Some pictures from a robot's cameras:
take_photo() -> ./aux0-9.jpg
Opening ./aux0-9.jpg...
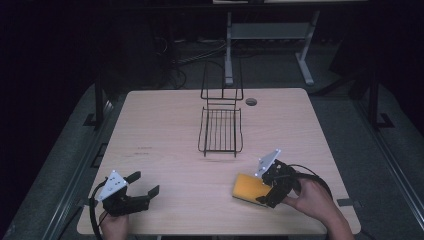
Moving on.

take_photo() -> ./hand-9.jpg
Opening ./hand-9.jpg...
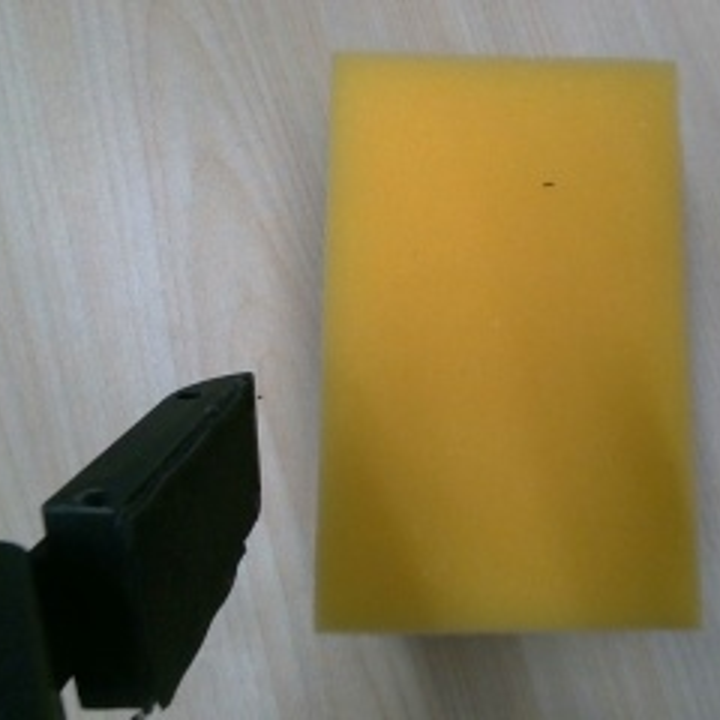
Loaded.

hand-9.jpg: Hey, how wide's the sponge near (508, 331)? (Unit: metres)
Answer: about 0.068 m
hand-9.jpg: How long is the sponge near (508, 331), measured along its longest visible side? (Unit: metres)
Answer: about 0.108 m
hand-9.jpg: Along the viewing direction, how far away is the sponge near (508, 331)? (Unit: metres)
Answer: about 0.122 m
